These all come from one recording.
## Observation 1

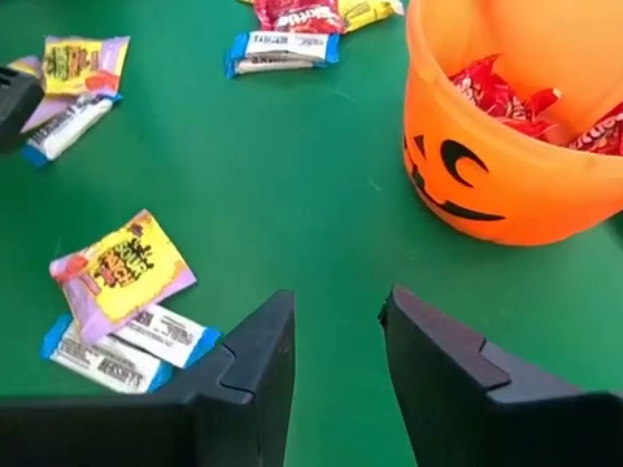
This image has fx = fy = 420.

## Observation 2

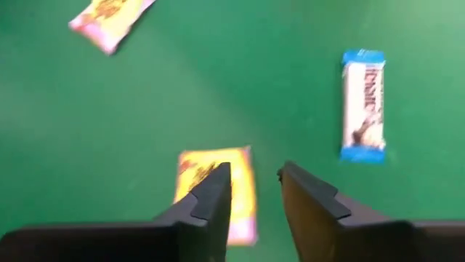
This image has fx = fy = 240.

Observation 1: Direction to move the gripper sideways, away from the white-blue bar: right.
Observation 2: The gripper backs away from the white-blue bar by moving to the left.
